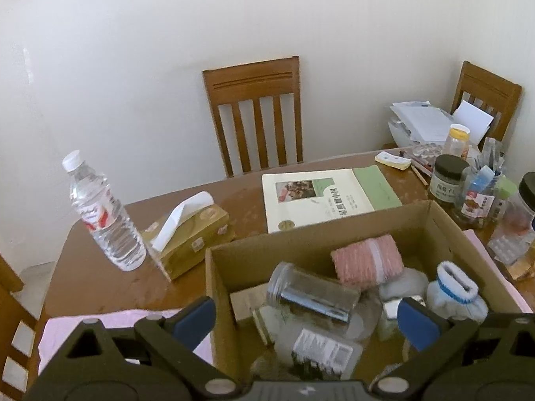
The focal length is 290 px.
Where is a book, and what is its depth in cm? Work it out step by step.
Position in the image: (322, 200)
Opposite edges: (264, 204), (386, 180)
Size in pixels = √((386 - 264)² + (204 - 180)²) = 124 px
Physical size ≈ 23.0 cm
Depth = focal length · physical size / size in pixels = 290 · 23.0 / 124 = 53.8 cm
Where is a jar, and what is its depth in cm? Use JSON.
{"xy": [311, 294], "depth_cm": 28.9}
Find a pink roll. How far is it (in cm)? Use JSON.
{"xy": [367, 259], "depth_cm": 33.1}
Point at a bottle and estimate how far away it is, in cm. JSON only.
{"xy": [103, 217], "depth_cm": 35.0}
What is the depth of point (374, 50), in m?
1.079
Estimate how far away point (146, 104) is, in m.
0.991
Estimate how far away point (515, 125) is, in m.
0.966
